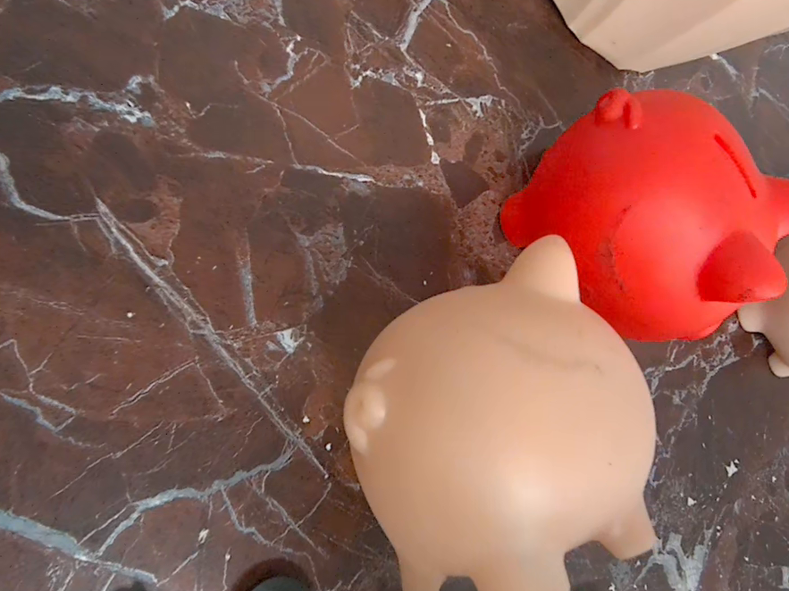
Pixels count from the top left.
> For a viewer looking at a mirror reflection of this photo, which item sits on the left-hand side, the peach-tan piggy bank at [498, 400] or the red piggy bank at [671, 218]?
the red piggy bank
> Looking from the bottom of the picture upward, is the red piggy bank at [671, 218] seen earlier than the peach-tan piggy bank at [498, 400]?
no
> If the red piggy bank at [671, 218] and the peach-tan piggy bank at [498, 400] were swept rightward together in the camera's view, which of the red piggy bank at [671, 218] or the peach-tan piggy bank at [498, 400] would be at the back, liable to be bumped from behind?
the peach-tan piggy bank
